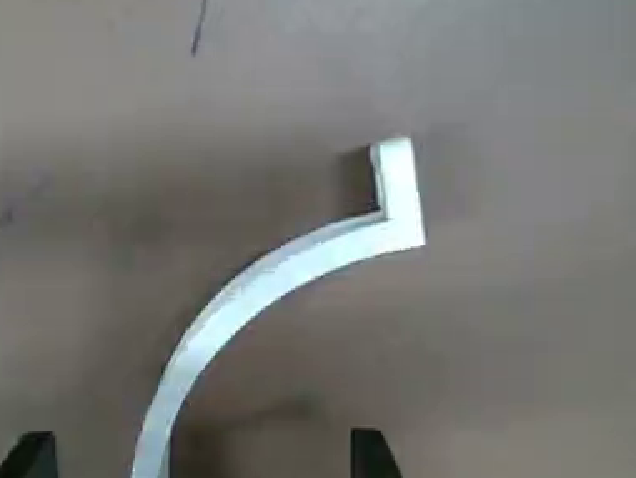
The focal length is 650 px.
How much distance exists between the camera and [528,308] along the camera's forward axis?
18.1 centimetres

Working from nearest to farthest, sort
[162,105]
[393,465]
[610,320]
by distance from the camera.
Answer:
1. [393,465]
2. [162,105]
3. [610,320]

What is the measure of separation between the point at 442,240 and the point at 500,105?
3.7 cm

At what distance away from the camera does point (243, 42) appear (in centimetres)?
16.0

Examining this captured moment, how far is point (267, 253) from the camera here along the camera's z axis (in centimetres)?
17.1

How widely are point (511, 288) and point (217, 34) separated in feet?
0.336

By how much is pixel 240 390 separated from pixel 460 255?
70 millimetres

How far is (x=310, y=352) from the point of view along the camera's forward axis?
17.8 centimetres

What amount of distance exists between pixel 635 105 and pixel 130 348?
5.77 inches

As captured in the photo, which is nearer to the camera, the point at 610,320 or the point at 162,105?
the point at 162,105

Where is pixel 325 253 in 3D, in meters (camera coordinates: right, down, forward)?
(0.001, 0.003, 0.152)

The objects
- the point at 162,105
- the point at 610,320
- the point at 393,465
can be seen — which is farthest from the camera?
the point at 610,320

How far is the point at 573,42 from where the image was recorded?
0.168 m

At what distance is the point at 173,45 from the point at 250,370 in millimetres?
89

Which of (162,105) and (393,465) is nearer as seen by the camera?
(393,465)

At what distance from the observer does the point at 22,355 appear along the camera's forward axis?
171mm

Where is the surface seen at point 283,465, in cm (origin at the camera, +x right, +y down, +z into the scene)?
(-1.0, 6.4, 18.4)

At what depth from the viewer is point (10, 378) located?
17.2 centimetres

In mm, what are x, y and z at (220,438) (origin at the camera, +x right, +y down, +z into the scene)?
(-28, 56, 181)

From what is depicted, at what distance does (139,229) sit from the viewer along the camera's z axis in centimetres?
16.7

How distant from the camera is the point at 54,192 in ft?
0.535

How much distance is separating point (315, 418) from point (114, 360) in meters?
0.058
